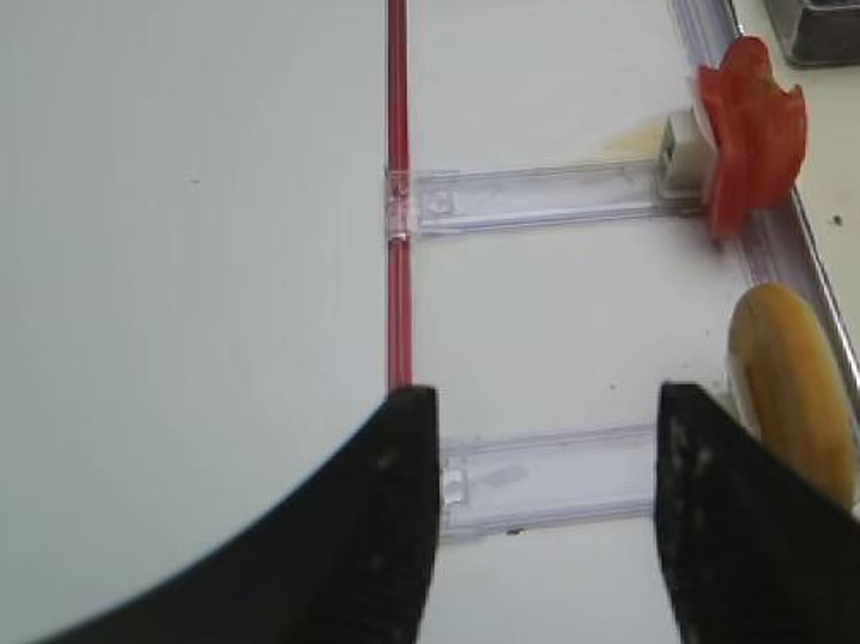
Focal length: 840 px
fingertip distance (the tray stand tomato slices @ (751, 137)): 273 mm.
